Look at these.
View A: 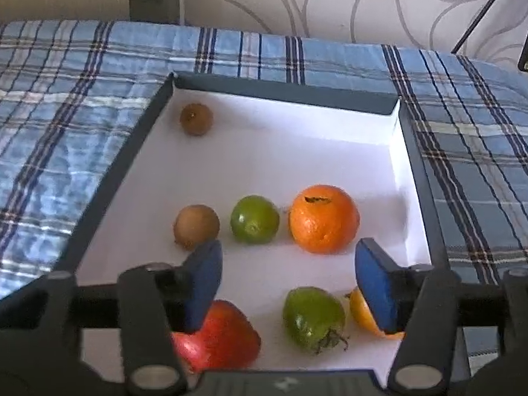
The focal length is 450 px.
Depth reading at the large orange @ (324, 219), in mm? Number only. 227
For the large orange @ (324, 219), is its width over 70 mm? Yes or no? no
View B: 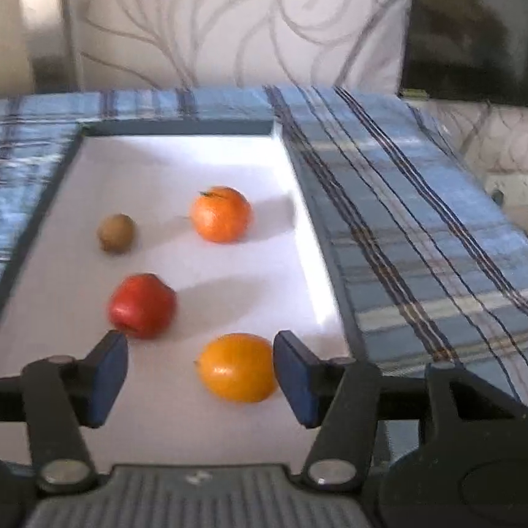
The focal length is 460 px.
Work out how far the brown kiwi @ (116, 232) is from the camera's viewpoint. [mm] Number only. 281
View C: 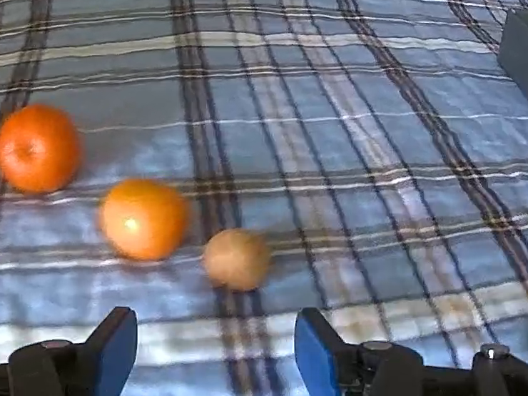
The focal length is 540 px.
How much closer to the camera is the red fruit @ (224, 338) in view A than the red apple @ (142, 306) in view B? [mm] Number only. 55
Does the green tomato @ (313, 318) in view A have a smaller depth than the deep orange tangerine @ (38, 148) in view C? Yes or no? yes
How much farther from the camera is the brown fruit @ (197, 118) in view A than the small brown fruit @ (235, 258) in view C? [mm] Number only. 127
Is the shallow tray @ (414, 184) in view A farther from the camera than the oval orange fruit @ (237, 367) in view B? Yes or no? yes
